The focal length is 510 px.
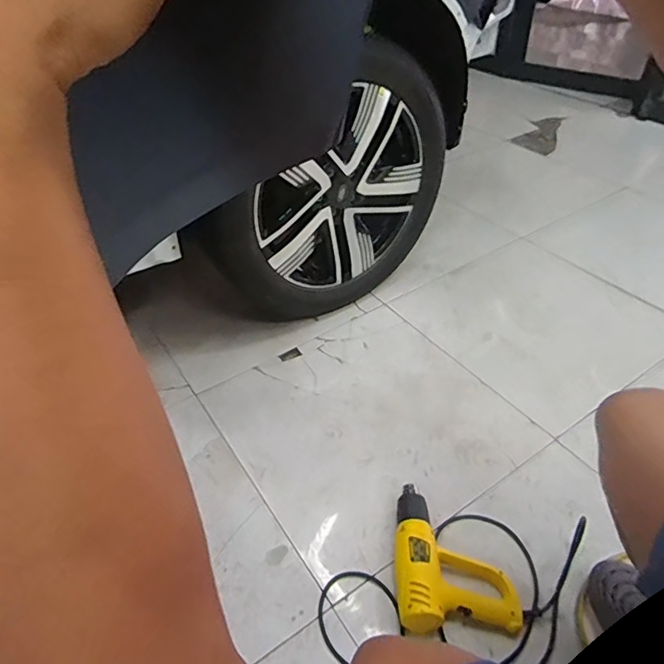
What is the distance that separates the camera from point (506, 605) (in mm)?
847

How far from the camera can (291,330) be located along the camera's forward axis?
1.464m

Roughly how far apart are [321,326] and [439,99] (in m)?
0.691

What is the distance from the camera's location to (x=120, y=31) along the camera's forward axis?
14.3 centimetres

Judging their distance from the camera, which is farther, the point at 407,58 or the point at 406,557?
the point at 407,58

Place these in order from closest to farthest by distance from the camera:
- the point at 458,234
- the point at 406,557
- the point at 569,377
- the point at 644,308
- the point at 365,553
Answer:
the point at 406,557 → the point at 365,553 → the point at 569,377 → the point at 644,308 → the point at 458,234

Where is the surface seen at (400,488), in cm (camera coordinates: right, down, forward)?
(14.1, 32.0, 104.1)

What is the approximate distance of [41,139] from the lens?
0.456ft

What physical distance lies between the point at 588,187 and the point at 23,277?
2348mm

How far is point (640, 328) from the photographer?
142.8 centimetres

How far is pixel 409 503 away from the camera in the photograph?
98.0 cm

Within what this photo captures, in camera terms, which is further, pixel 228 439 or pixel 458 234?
pixel 458 234

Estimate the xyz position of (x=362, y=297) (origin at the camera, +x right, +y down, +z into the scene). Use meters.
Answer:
(0.094, -0.105, 1.549)

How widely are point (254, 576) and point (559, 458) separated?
67.8 centimetres

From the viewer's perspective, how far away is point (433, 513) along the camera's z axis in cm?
101.6

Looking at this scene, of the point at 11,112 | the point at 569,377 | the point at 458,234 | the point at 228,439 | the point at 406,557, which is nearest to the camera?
the point at 11,112

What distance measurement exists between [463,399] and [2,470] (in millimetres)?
1177

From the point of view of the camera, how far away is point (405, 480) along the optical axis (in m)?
1.075

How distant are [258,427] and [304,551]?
321 mm

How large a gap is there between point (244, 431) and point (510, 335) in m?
0.771

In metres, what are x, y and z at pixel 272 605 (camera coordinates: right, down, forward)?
(-0.105, 0.485, 0.901)

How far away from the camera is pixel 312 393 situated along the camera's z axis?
1.277 metres

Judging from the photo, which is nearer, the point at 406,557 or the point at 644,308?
the point at 406,557
